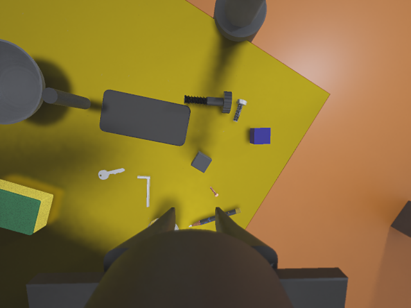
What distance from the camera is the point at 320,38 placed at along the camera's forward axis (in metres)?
1.213

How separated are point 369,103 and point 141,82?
1.513m

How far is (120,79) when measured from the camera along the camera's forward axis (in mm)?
359

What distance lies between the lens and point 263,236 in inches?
53.95

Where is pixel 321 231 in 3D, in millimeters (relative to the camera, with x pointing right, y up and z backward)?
(817, -546, -1382)

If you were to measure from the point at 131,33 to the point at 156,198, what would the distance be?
1.011ft

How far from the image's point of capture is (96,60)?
0.353 metres

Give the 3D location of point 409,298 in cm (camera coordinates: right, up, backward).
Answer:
(154.2, -109.1, -148.3)

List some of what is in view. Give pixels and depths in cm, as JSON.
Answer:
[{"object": "hex key", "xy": [147, 188], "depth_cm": 38.2}, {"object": "phone", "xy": [144, 118], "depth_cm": 36.1}, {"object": "block", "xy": [201, 162], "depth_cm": 35.6}, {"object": "bolt", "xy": [213, 100], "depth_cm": 34.4}, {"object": "pencil", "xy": [212, 218], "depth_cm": 39.1}]

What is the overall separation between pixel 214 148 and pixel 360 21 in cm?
148.7

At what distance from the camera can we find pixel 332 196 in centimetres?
135.2

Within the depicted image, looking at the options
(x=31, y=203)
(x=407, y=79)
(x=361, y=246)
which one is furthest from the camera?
(x=361, y=246)

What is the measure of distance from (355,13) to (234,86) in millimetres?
1408

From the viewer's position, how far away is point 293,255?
1.398 meters

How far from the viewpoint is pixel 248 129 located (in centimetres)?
38.0

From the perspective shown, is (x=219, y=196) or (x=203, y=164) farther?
(x=219, y=196)

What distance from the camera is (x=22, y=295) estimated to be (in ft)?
1.331

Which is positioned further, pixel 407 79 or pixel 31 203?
pixel 407 79
